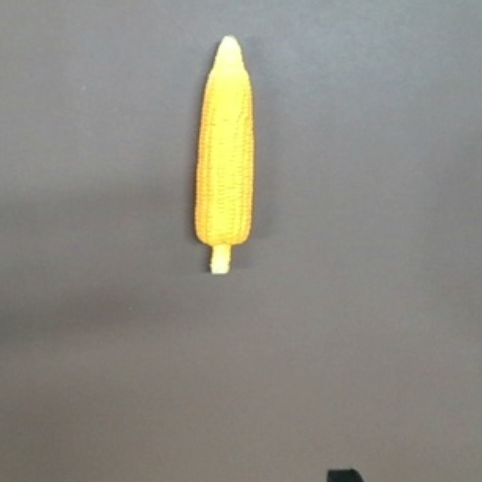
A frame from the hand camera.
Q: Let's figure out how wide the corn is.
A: roughly 4.8 centimetres
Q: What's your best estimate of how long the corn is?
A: It's about 20.8 centimetres long.
